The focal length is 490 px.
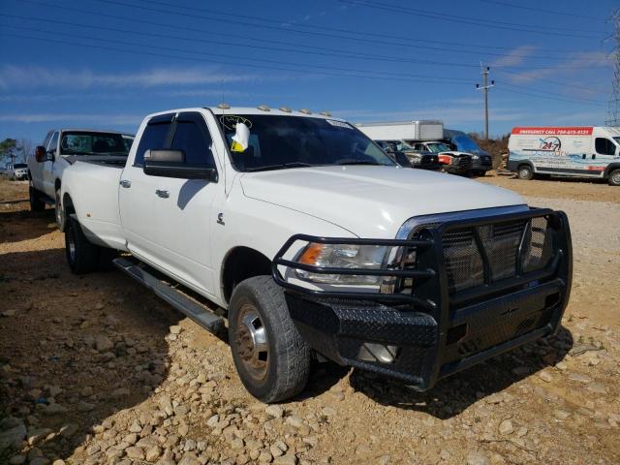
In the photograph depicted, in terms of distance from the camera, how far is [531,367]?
3613 millimetres

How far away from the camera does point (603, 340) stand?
4.08 metres

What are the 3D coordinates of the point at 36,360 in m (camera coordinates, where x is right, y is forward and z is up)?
(-2.05, 3.67, -0.96)

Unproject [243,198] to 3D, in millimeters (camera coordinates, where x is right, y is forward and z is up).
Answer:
(-430, 3178, 223)

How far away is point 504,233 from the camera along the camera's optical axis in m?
2.79

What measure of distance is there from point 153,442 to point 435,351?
163cm

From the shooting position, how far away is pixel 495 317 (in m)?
2.59

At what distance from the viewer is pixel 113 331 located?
4.27 metres

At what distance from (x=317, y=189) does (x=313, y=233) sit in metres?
0.35

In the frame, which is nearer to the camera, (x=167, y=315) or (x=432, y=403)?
(x=432, y=403)

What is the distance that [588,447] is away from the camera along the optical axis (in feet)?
8.78

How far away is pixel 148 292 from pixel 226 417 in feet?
9.33

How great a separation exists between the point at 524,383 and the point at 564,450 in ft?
2.50

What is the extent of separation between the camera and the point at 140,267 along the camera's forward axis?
5.12m

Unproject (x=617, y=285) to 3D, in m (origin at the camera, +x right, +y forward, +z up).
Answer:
(3.43, 5.47, -0.59)

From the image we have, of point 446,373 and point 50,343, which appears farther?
point 50,343

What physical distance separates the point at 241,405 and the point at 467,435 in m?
1.36

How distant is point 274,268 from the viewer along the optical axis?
259 centimetres

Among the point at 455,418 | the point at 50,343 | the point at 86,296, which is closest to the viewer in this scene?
the point at 455,418

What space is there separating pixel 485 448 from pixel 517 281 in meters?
0.93

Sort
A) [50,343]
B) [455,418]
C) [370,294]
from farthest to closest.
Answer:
1. [50,343]
2. [455,418]
3. [370,294]

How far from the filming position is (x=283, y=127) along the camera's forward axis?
3.97m

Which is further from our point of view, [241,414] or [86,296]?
[86,296]
